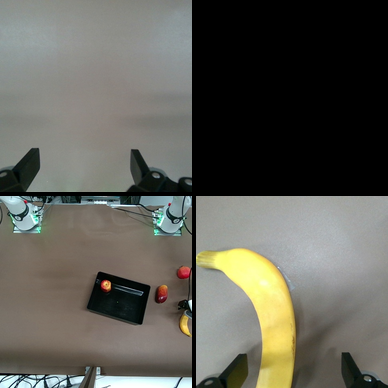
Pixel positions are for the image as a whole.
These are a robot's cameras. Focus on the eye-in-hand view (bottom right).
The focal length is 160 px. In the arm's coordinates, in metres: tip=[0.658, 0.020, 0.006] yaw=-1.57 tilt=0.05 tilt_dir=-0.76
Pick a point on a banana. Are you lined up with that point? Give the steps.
Banana: pixel (273, 319)
Where the gripper would land: (295, 356)
Offset right in the picture ≈ -0.017 m
Offset up in the picture ≈ 0.043 m
Picture right, in the arm's axes = (cos(yaw), sin(yaw)) = (cos(-1.57), sin(-1.57)) = (0.001, -1.000)
Picture up, in the arm's axes = (-sin(yaw), cos(yaw)) = (1.000, 0.001)
Move = offset right · picture right + offset up · picture up = -0.017 · (0.001, -1.000) + 0.043 · (1.000, 0.001) = (0.043, 0.017) m
Goal = tip + move = (0.658, 0.020) + (0.043, 0.017) = (0.701, 0.037) m
Distance to move = √(0.043² + 0.017²) = 0.046 m
Lined up (within 0.02 m)? 0.046 ≥ 0.02, so no
